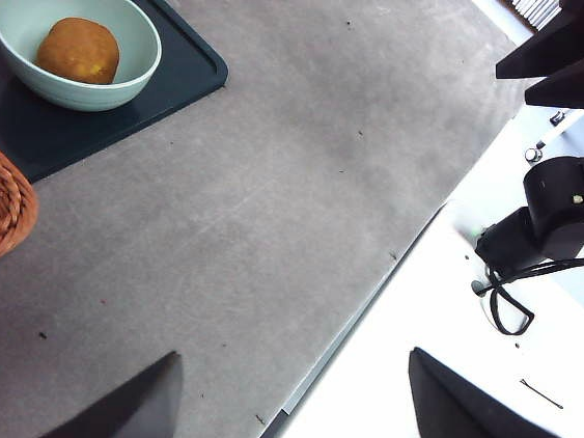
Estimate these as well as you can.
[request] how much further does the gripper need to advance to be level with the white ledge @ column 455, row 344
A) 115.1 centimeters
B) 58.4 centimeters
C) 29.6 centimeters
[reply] C)
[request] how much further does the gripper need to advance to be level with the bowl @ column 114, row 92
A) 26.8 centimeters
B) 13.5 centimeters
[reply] A)
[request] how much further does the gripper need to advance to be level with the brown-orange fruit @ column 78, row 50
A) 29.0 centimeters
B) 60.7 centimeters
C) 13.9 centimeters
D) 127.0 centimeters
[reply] A)
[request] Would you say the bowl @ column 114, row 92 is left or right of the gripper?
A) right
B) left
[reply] B)
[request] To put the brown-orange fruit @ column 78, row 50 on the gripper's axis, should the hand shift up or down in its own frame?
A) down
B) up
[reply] B)
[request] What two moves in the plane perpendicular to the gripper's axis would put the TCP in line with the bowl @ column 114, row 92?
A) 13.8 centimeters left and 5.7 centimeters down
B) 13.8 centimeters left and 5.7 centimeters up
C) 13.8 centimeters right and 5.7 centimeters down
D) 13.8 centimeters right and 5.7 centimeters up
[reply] B)
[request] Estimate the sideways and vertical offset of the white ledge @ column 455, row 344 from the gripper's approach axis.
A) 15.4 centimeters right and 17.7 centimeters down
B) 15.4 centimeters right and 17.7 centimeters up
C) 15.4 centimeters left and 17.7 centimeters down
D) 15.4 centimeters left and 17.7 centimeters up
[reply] A)
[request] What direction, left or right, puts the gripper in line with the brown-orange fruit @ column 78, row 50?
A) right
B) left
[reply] B)
